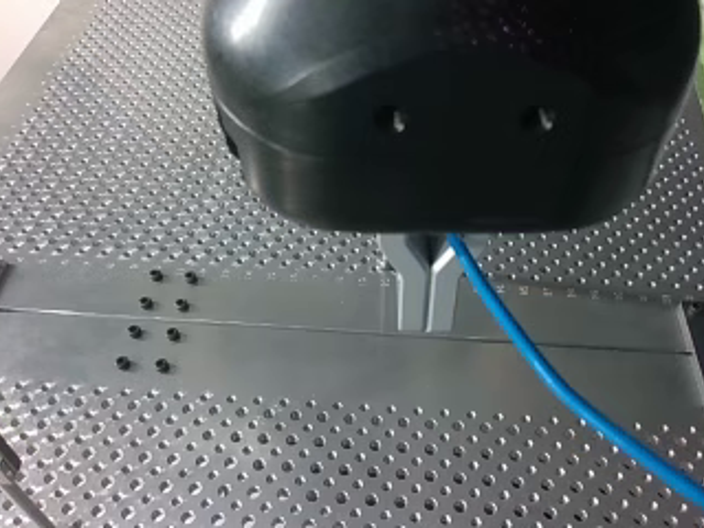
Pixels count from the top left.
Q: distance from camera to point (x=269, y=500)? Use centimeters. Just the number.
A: 44.8
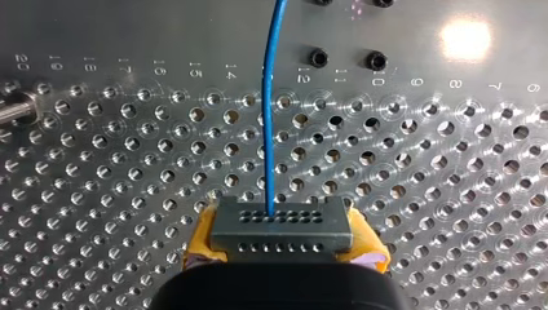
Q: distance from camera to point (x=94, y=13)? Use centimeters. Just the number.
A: 20.9
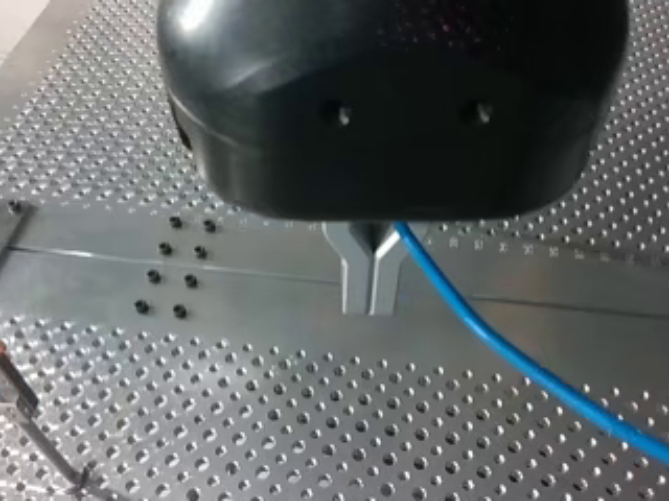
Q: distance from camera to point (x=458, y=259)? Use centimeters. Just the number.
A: 51.9
